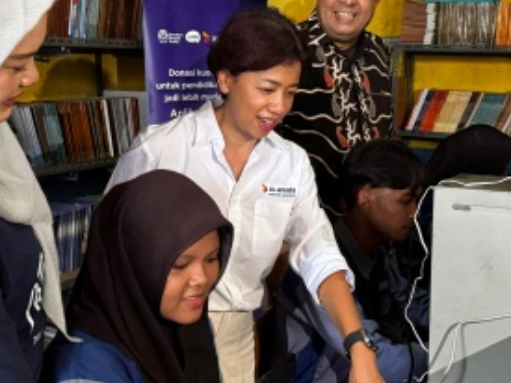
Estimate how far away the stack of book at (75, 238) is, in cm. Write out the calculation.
Edges: (74, 199), (74, 270)
Physical size ≈ 25.4 cm
Size in the image = 270 − 199 = 71 px
Focal length ≈ 930 px
Depth = focal length × physical size / size in the image = 930 × 25.4 / 71 = 332.7 cm
